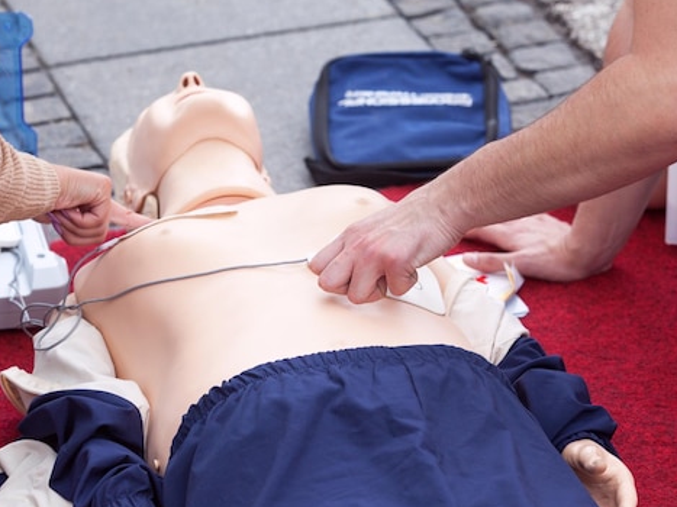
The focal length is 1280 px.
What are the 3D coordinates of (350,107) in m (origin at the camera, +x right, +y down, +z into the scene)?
(0.03, -0.35, 3.07)

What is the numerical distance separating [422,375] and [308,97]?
64.9 inches

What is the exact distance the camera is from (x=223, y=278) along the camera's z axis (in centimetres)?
199

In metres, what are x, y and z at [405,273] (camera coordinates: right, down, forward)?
(0.10, 0.03, 1.84)

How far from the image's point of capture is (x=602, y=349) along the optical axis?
7.96ft

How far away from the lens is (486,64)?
316 cm

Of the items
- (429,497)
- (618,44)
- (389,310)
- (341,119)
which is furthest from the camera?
(341,119)

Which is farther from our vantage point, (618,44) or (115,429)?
(618,44)

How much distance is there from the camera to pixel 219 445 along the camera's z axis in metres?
1.68

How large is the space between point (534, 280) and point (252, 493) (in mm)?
1140

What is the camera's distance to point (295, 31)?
3589 millimetres

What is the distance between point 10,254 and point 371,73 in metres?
1.09

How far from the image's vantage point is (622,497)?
179 cm

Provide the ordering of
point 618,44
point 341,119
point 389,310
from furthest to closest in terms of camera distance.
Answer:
point 341,119
point 618,44
point 389,310

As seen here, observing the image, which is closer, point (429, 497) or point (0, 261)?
point (429, 497)

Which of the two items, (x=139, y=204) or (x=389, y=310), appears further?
(x=139, y=204)

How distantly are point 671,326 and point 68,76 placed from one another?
1748mm

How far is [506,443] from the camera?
1701mm

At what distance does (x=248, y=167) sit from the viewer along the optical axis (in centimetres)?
240

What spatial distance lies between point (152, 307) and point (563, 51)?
72.9 inches

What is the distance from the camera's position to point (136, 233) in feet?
6.99

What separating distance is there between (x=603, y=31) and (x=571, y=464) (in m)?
1.97

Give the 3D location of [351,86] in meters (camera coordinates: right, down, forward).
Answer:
(0.03, -0.41, 3.14)
